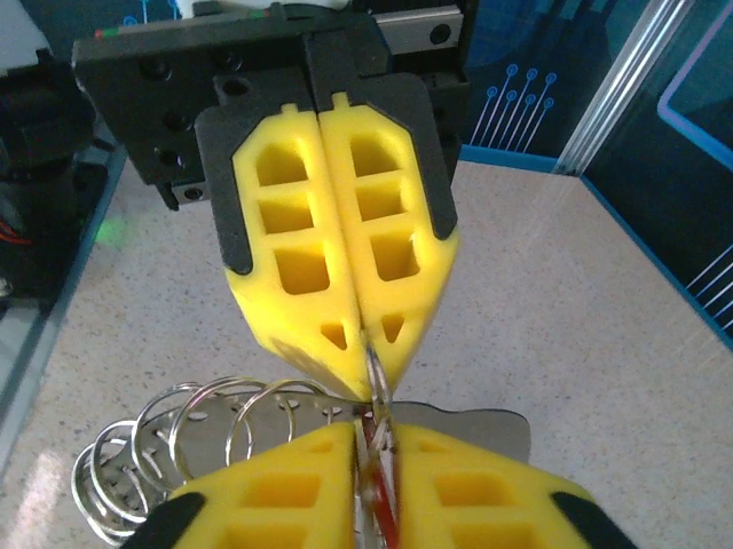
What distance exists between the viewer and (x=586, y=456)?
37.8cm

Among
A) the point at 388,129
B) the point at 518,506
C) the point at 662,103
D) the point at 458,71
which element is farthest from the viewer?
the point at 662,103

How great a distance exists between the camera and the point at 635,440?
1.318 ft

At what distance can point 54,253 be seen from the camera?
386 mm

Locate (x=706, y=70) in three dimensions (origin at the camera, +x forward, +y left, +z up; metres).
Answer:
(0.631, -0.480, 0.297)

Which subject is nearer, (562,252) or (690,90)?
(562,252)

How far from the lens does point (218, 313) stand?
39.2 cm

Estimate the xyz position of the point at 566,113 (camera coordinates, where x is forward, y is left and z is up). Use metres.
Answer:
(0.790, -0.351, 0.294)

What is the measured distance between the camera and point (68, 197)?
1.263ft

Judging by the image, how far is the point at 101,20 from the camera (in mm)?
576

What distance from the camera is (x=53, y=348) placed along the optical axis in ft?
1.091

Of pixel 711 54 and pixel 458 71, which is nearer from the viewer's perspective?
pixel 458 71

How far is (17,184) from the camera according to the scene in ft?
1.135

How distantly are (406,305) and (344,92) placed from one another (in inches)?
1.99

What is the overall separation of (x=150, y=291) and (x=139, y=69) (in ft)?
1.074

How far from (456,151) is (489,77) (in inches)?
25.77

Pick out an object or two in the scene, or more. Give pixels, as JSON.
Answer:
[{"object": "red-headed key", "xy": [385, 516]}]

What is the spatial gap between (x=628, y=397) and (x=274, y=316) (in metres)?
0.457
